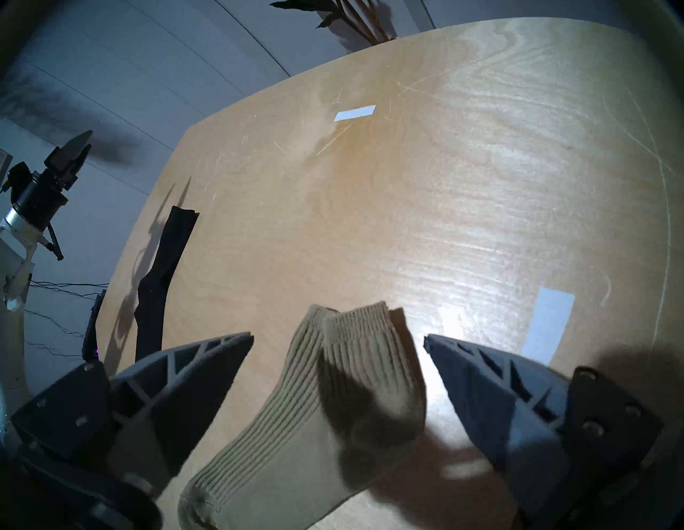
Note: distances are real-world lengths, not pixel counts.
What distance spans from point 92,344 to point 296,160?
6.414ft

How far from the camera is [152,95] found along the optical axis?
167.4 cm

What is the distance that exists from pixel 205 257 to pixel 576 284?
32.2 cm

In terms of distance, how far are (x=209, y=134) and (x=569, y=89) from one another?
55.2 cm

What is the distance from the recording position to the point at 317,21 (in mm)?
1457

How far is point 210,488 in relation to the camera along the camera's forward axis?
15.7 centimetres

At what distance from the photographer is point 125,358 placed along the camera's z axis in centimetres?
36.0

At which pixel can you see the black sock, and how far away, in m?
(163, 266), 0.351 m

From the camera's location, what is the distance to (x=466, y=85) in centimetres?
15.9

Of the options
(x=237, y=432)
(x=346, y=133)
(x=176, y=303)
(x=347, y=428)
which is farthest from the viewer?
(x=176, y=303)

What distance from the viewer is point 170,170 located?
1.929 feet

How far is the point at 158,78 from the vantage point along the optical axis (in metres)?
1.662

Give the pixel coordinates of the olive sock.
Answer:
[332, 400]

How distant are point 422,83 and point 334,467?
257 millimetres

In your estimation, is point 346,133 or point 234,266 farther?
point 234,266

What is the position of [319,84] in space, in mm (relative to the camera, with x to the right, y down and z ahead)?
(-21, -207, 280)

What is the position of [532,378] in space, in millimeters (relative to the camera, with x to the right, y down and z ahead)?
(54, 32, 64)

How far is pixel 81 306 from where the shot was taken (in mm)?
1569

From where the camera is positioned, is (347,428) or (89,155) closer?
(347,428)
